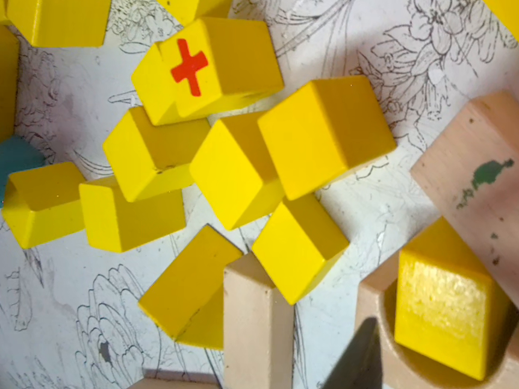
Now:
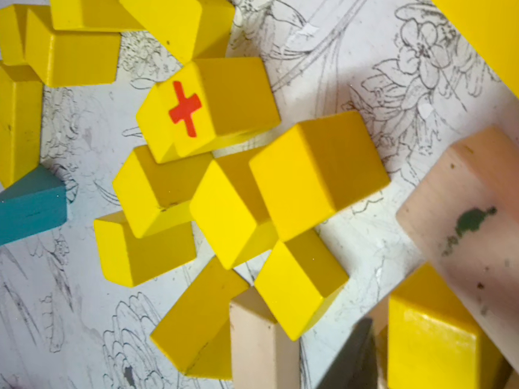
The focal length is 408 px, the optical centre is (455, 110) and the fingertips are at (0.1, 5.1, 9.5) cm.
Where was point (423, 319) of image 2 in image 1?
[434, 271]
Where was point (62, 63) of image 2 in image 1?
[48, 22]
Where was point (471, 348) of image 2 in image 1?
[481, 297]
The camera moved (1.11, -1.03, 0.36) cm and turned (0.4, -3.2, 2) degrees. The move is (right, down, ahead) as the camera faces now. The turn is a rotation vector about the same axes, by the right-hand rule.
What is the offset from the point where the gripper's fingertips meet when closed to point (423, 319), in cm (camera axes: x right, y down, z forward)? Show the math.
Same point in image 1: (434, 271)
Lens distortion: small
With the camera's turn undone = (434, 271) rotated by (-0.4, 3.2, -2) degrees = (462, 274)
Disparity in y = 274 - 319 = -45 px
Pixels from centre = 274 - 110 = 164 px
Depth = (focal length * move down - pixels from centre * move ahead) / disparity = (408 * (-1.03) - 164 * 0.36) / (-45) = (-420.24 - 59.04) / (-45) = -479.28 / (-45) = 10.7 cm
Right of the camera: about -0.8 cm
Down from the camera: about 5.1 cm
Offset = (right, down, depth) - fingertips = (-0.8, 5.1, 10.7) - (0.1, 5.1, 9.5) = (-0.9, 0.0, 1.2) cm
Between the fingers? maybe
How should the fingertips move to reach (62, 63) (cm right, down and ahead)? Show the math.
Same point in image 1: (48, 22)
Lens distortion: small
With the camera's turn undone = (48, 22) rotated by (-0.4, 3.2, -2) degrees = (89, 43)
Disparity in x = 89 - 62 = 27 px
Pixels from centre = 89 - 455 = -366 px
Depth = (focal length * move right - pixels from centre * move ahead) / disparity = (408 * 1.11 - (-366) * 0.36) / 27 = (452.88 - (-131.76)) / 27 = 584.64 / 27 = 21.7 cm
Right of the camera: about -21.0 cm
Down from the camera: about -2.3 cm
Offset = (right, down, depth) - fingertips = (-21.0, -2.3, 21.7) - (0.1, 5.1, 9.5) = (-21.1, -7.4, 12.2) cm
Between the fingers? no
